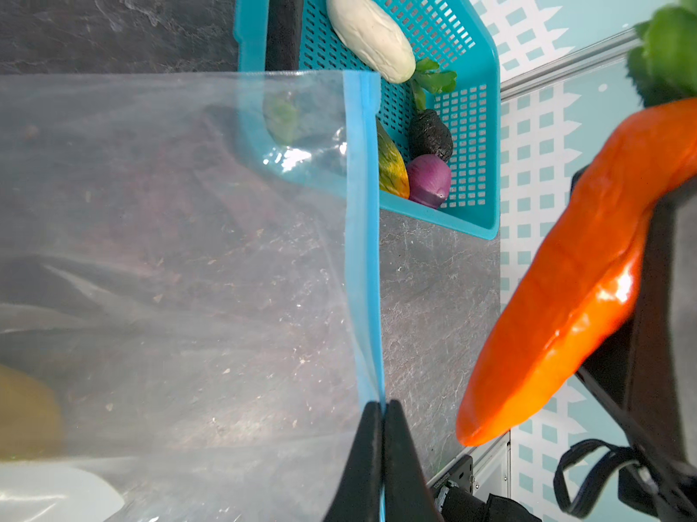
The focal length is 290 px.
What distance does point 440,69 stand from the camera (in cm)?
41.2

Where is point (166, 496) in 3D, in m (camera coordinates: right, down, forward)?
(-0.128, 0.157, 0.230)

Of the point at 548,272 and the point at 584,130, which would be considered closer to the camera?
the point at 548,272

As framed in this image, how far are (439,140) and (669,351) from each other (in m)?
0.354

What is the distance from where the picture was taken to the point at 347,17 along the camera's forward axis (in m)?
0.294

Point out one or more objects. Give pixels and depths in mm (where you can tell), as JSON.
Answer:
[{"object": "zip-top bag", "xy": [160, 271], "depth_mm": 227}, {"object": "zipper", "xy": [362, 226]}, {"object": "purple onion", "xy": [429, 181], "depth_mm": 354}, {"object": "white radish", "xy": [370, 38], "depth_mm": 309}]

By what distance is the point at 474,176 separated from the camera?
0.399 meters

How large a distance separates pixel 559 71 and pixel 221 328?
79.8 cm

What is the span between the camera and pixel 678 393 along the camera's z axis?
75 millimetres

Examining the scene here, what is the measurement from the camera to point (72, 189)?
0.651 ft

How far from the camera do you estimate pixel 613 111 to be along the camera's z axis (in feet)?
1.739

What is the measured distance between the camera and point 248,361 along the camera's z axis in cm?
26.9

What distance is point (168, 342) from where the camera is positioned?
9.07 inches

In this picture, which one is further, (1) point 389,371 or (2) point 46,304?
(1) point 389,371

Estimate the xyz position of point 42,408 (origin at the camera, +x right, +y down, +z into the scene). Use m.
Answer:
(-0.174, 0.079, 0.192)

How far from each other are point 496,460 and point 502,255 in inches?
16.76

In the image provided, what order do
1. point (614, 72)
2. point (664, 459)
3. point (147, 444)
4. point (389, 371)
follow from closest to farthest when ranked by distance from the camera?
1. point (664, 459)
2. point (147, 444)
3. point (389, 371)
4. point (614, 72)

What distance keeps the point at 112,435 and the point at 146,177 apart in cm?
16.0
